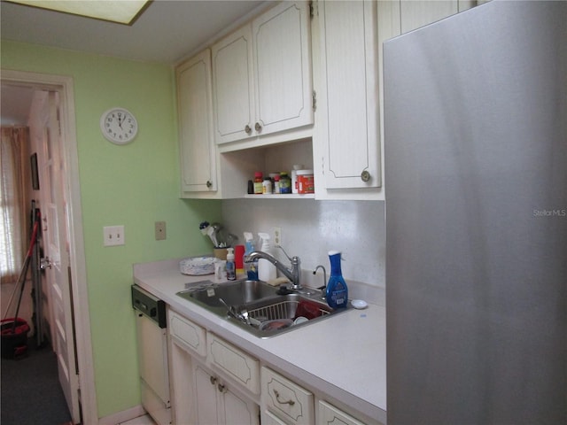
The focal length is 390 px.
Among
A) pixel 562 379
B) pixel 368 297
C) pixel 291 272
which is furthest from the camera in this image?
pixel 291 272

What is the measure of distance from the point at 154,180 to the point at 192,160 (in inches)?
11.6

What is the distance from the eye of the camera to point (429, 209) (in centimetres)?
65

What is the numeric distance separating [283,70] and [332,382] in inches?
46.0

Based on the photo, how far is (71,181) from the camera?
2119 millimetres

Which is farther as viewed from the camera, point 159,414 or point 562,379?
point 159,414

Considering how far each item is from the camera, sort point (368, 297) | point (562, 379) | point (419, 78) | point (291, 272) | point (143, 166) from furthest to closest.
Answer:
point (143, 166), point (291, 272), point (368, 297), point (419, 78), point (562, 379)

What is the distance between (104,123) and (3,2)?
0.74m

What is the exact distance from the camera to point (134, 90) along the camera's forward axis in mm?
2297

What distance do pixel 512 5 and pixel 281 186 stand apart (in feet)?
4.44

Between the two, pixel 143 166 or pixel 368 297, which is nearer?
pixel 368 297

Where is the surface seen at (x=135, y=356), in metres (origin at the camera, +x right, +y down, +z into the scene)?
(-0.90, 0.88, 2.35)

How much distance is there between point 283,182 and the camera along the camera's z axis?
6.02 feet

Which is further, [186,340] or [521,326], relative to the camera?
[186,340]

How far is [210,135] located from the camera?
6.91ft

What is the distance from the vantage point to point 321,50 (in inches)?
54.4

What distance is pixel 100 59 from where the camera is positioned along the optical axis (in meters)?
2.19

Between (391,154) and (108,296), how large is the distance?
2060 millimetres

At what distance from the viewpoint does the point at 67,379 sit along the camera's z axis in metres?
2.40

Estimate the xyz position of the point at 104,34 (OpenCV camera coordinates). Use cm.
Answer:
(-89, -88, 191)

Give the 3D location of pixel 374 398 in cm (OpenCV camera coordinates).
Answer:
(21, 44, 91)

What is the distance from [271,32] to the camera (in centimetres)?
162

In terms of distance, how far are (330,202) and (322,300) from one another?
17.9 inches
